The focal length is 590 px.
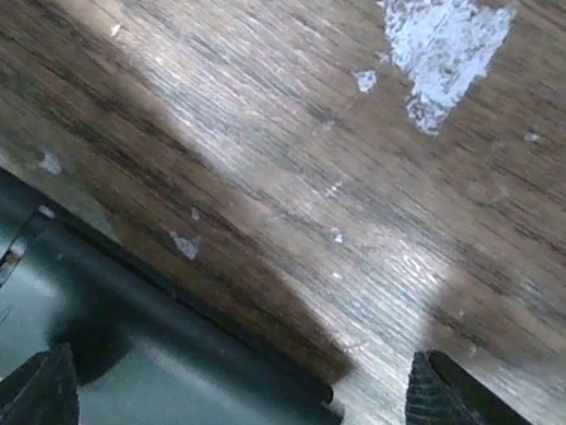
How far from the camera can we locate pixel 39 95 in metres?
0.109

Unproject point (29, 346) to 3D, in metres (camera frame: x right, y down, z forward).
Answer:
(-0.043, 0.023, 0.099)

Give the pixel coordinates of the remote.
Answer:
(3, 259)

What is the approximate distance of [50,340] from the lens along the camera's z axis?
0.098m

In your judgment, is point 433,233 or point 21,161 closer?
point 433,233

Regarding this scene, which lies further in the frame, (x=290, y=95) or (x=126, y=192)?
(x=126, y=192)

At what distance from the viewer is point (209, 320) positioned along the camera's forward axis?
0.339 ft

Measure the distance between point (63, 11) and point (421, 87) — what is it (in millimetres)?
62

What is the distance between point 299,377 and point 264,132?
0.045 m

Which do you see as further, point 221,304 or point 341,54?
point 221,304

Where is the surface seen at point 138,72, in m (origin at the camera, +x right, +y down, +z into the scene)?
(-0.025, -0.024, 0.099)

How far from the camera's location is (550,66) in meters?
0.076

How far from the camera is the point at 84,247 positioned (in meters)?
0.095

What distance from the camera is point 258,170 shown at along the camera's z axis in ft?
0.324

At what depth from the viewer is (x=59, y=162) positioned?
115 millimetres

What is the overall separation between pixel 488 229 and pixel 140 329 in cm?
5.7

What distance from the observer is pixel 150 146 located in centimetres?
10.5
